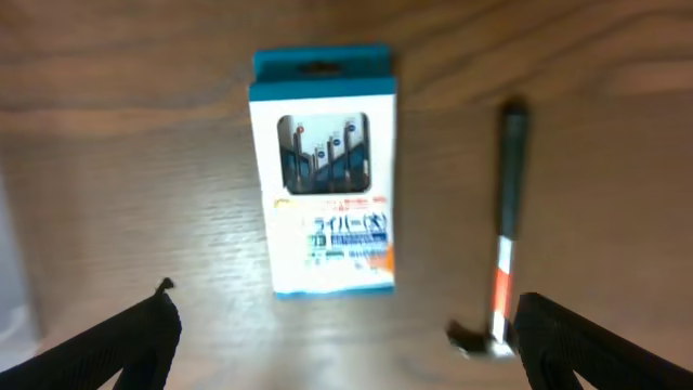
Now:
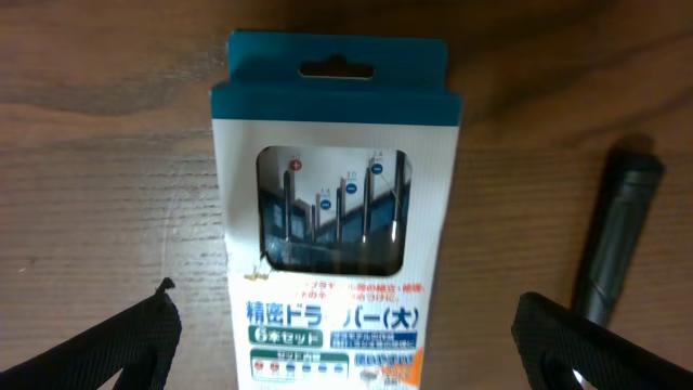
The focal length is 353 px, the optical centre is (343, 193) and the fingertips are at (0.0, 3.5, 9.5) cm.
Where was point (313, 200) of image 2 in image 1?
[313, 152]
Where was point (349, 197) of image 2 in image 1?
[335, 148]
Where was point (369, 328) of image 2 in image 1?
[355, 230]
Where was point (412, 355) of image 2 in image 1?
[385, 248]
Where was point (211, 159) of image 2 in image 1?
[250, 131]
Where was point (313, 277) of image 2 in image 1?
[316, 197]
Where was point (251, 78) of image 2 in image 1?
[270, 78]
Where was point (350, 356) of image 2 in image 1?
[345, 252]
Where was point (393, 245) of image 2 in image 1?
[366, 174]
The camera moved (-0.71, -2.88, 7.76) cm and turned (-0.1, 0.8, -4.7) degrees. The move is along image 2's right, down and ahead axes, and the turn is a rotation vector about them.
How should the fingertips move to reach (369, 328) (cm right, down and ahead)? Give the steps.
In image 1: (355, 230)
Lens distortion: small
Corrected for the turn = (355, 230) rotated by (0.1, -0.8, 4.7) degrees = (347, 230)
Parallax in y = 230 - 328 = -98 px
Pixels from centre = 230 - 193 = 37 px
Depth = (focal length · move down - pixels from centre · move ahead) / parallax = (353 · (-2.88) - 37 · 7.76) / (-98) = (-1016.64 - 287.12) / (-98) = -1303.76 / (-98) = 13.3 cm
Right of the camera = (x - centre x) · depth / focal length = (369 - 343) · 13.3 / 353 = 1.0 cm
Down from the camera = (y - centre y) · depth / focal length = (328 - 193) · 13.3 / 353 = 5.1 cm
Offset = (right, down, depth) - fingertips = (1.0, 5.1, 13.3) - (0.0, 3.5, 9.5) = (1.0, 1.6, 3.8) cm
Between the fingers? no
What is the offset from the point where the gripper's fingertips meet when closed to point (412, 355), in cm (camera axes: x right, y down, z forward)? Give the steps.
In image 1: (385, 248)
Lens distortion: small
Corrected for the turn = (385, 248) rotated by (0.1, -0.8, 4.7) degrees = (375, 250)
Parallax in y = 250 - 355 = -105 px
Pixels from centre = 250 - 193 = 57 px
Depth = (focal length · move down - pixels from centre · move ahead) / parallax = (353 · (-2.88) - 57 · 7.76) / (-105) = (-1016.64 - 442.32) / (-105) = -1458.96 / (-105) = 13.9 cm
Right of the camera = (x - centre x) · depth / focal length = (412 - 343) · 13.9 / 353 = 2.7 cm
Down from the camera = (y - centre y) · depth / focal length = (355 - 193) · 13.9 / 353 = 6.4 cm
Offset = (right, down, depth) - fingertips = (2.7, 6.4, 13.9) - (0.0, 3.5, 9.5) = (2.7, 2.9, 4.4) cm
Between the fingers? no
